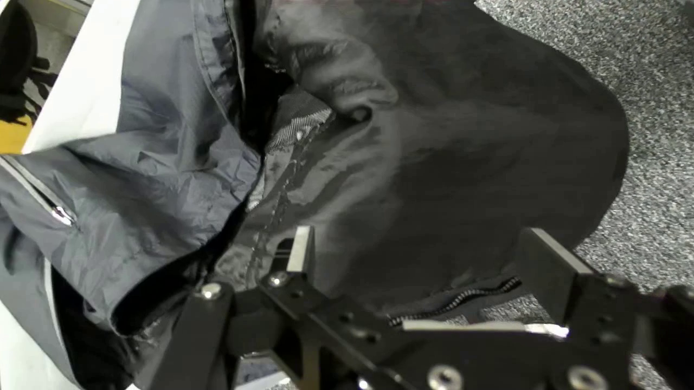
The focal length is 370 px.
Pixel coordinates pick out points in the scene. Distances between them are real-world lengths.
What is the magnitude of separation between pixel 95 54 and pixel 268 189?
0.897 ft

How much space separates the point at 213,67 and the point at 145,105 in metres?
0.236

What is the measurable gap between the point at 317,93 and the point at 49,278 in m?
0.362

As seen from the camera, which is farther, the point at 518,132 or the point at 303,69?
the point at 303,69

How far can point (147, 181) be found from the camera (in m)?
0.423

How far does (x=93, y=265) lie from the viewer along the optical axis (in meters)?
0.353

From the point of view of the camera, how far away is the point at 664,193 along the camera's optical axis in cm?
68.5

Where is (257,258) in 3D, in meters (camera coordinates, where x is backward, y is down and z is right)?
(-0.218, 0.037, -0.049)

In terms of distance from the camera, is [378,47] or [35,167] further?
[35,167]

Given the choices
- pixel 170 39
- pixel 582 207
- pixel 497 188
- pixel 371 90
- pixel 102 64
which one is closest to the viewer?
pixel 371 90

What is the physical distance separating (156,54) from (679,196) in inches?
33.75

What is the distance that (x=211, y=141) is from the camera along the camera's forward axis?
375 mm

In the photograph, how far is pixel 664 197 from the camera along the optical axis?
683 mm

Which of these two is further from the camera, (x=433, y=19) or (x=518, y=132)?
(x=433, y=19)

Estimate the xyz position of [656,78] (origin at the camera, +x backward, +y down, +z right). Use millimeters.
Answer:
(-705, -221, 597)

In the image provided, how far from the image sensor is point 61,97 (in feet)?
1.510

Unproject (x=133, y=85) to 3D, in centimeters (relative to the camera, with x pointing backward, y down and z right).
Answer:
(-41.8, -12.3, -23.4)

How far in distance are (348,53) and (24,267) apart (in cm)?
43.9

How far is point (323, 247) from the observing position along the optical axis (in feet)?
0.638

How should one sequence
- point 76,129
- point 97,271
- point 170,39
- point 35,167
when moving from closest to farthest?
point 170,39, point 97,271, point 35,167, point 76,129

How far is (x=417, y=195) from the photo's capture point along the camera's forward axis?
185 millimetres

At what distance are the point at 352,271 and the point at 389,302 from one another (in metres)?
0.053

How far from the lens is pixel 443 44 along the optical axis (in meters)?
0.207
